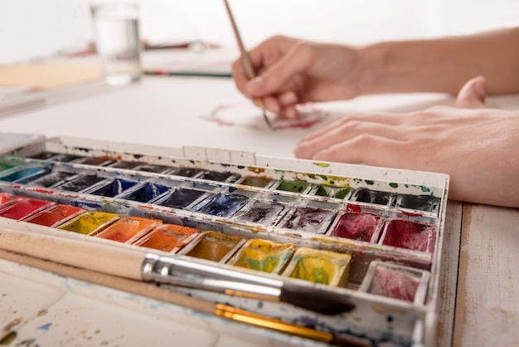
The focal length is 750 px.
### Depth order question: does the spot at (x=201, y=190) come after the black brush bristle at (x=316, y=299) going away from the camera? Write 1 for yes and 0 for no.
1

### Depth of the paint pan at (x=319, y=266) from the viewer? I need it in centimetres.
26.3 cm.

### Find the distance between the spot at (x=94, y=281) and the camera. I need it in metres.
0.258 m.

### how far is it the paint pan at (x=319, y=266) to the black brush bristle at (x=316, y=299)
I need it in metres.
0.022 m.

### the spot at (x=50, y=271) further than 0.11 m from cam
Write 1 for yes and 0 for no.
1

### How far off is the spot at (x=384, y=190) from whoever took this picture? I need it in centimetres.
30.2 cm.

